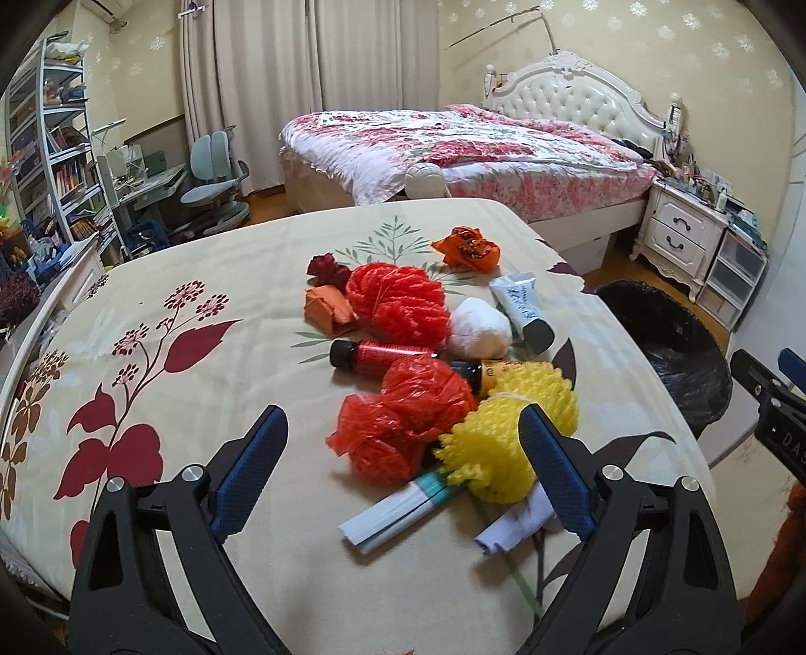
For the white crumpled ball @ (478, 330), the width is 0.039 m.
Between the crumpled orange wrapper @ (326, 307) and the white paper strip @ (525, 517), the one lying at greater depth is the crumpled orange wrapper.
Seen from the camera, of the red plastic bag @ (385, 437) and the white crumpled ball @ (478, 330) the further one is the white crumpled ball.
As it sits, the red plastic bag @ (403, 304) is 0.050 m tall.
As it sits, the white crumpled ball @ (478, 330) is 0.039 m tall.
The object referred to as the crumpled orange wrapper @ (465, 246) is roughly 0.061 m long.
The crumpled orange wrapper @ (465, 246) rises 0.040 m from the tabletop.
